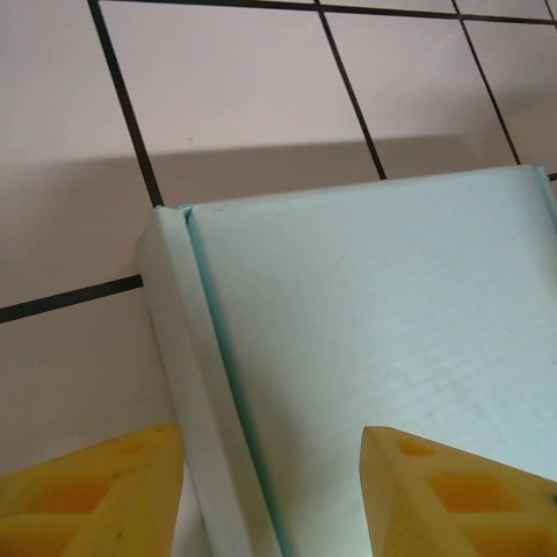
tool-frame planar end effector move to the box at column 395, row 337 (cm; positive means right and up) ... [+3.4, +0.4]
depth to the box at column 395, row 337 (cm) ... 12.4
